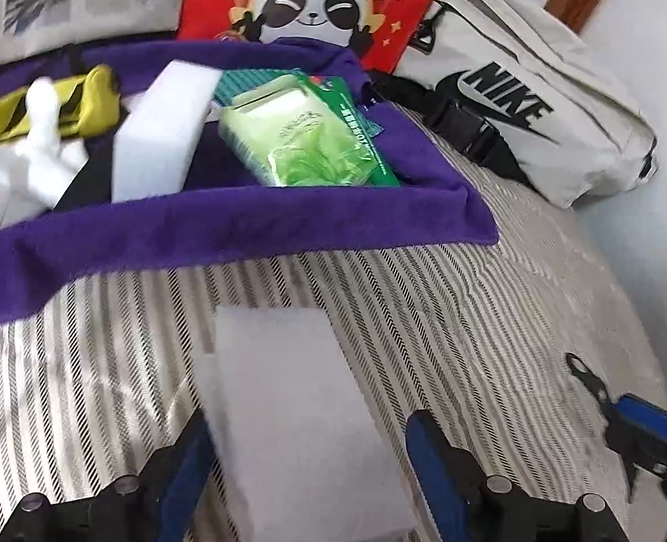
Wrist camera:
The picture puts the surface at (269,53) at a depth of 26 centimetres.
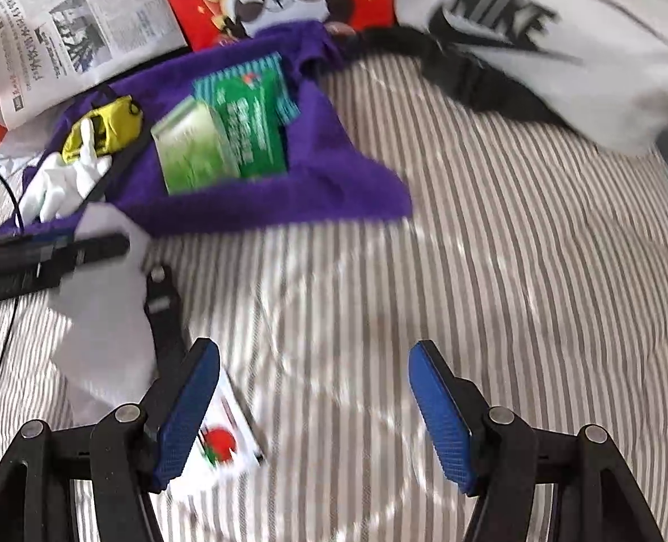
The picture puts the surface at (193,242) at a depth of 23 centimetres.
